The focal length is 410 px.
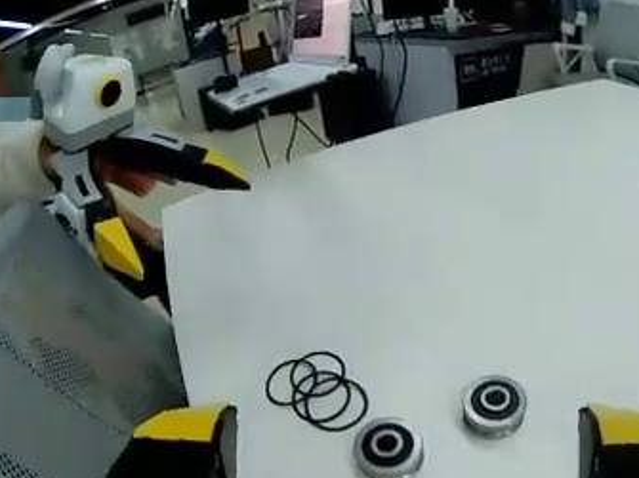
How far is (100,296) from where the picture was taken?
32.0cm

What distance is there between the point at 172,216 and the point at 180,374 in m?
0.306

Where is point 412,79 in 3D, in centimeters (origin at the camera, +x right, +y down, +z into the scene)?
(55.0, -98.8, 229.3)

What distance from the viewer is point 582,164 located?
0.482 m

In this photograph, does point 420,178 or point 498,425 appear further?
point 420,178

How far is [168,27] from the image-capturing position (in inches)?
213.55

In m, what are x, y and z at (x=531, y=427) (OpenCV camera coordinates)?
(0.130, 0.125, 0.214)

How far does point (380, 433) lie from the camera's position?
8.82 inches

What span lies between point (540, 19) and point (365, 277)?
2.592m

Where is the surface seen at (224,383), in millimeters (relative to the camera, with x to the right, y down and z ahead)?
(-81, 117, 310)

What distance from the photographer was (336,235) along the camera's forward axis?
459 millimetres

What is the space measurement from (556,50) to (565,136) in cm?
195.0

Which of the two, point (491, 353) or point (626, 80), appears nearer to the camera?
point (491, 353)

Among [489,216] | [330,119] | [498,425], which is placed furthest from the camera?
[330,119]

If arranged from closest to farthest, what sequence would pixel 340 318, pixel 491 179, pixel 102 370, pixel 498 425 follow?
pixel 498 425 → pixel 102 370 → pixel 340 318 → pixel 491 179

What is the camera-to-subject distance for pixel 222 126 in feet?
12.995

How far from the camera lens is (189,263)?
1.556 ft

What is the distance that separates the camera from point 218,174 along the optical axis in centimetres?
34.1

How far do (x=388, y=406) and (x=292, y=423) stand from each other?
2.70 inches

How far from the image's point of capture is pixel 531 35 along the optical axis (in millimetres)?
1949

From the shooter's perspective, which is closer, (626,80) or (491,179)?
(491,179)

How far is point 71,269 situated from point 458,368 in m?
0.323

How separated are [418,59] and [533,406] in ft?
7.589
